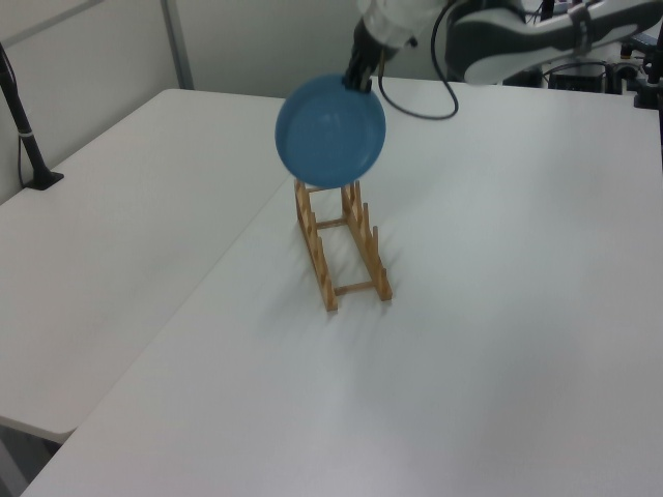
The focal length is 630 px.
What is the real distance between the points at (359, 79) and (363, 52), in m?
0.053
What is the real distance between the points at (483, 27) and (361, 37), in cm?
20.6
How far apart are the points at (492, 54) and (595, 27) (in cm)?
12.1
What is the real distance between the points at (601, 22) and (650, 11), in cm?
5.6
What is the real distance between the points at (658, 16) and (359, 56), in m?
0.406
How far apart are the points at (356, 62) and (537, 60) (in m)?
0.292
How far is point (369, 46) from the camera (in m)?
0.912
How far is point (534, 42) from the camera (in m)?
0.769
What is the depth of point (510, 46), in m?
0.767
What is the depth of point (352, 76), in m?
1.017
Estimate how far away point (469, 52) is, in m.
0.779
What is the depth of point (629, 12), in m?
0.740
